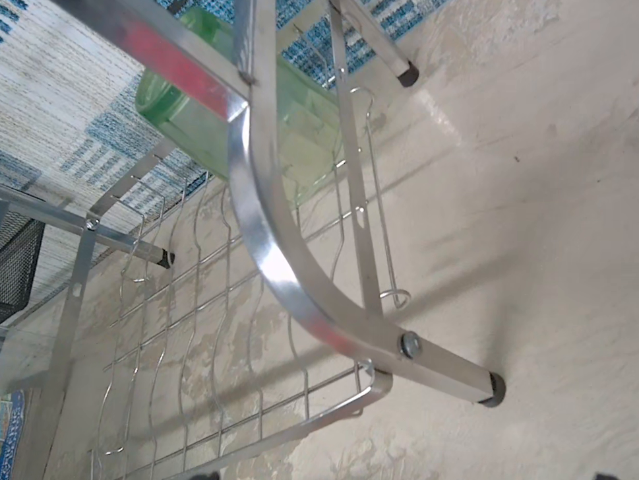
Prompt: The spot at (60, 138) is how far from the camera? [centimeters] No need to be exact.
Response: 52 centimeters

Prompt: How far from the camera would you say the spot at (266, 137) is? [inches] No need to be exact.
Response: 6 inches

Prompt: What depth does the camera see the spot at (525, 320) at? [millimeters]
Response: 210 millimeters

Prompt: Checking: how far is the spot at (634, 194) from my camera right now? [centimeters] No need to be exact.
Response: 19 centimeters

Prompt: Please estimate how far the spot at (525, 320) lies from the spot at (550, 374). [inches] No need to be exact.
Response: 1 inch

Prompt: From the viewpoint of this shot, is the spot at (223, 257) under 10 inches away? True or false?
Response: false

